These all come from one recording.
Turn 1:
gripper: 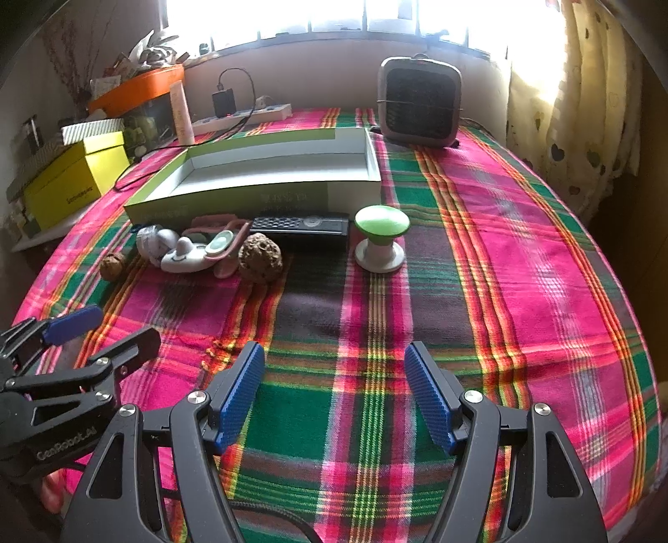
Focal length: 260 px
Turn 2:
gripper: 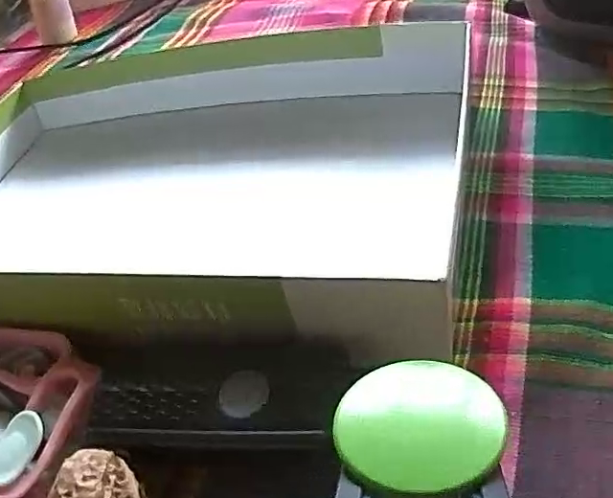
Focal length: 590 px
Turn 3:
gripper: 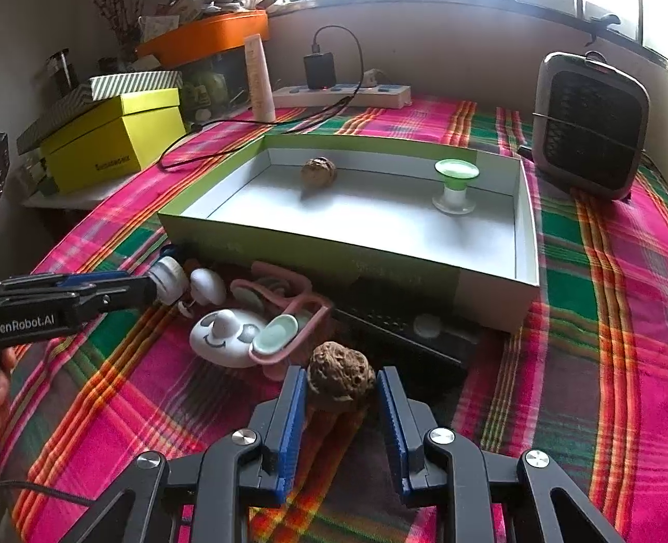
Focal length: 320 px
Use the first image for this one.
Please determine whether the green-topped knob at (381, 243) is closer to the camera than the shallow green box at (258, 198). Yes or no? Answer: Yes
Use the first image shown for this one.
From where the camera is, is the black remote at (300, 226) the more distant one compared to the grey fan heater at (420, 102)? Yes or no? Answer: No
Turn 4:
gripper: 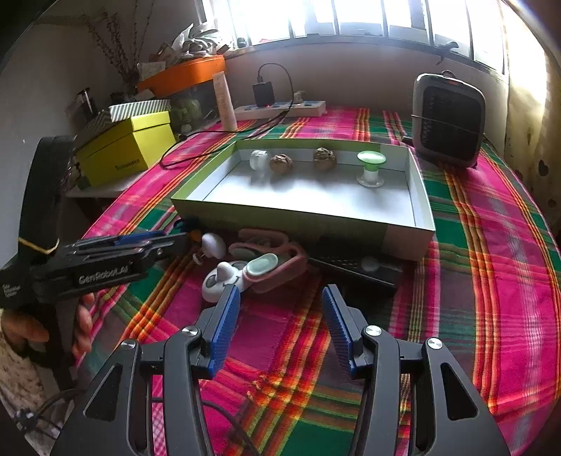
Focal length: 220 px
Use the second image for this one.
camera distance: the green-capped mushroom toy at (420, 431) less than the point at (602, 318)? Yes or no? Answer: Yes
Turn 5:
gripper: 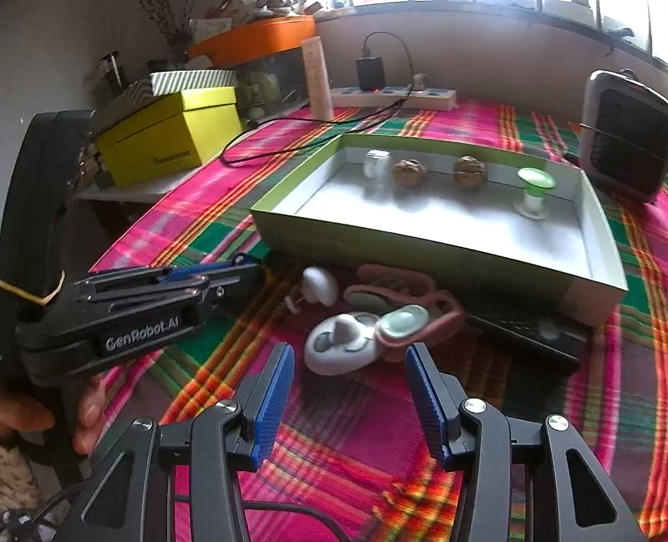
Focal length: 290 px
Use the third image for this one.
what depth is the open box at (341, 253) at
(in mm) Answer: 157 mm or so.
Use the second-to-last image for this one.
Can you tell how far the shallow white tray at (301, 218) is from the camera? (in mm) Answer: Maybe 158 mm.
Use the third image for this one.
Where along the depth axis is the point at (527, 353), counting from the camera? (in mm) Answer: About 135 mm from the camera.
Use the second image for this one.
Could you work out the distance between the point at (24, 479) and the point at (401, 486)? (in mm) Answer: roughly 96 mm
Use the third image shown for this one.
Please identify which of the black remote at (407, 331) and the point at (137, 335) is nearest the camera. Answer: The black remote at (407, 331), I think.
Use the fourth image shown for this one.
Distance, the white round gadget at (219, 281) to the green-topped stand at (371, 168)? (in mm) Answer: Somewhere around 187 mm.
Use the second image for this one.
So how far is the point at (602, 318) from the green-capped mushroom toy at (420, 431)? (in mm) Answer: Looks like 77 mm.
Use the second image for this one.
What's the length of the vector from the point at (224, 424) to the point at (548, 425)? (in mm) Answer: About 77 mm, straight-line.
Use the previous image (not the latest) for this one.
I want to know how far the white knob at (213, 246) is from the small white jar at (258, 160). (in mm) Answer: 142 mm or so.
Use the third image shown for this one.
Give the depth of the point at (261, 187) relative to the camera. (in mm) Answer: That's 281 mm.
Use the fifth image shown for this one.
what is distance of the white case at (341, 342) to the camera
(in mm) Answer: Roughly 130 mm.
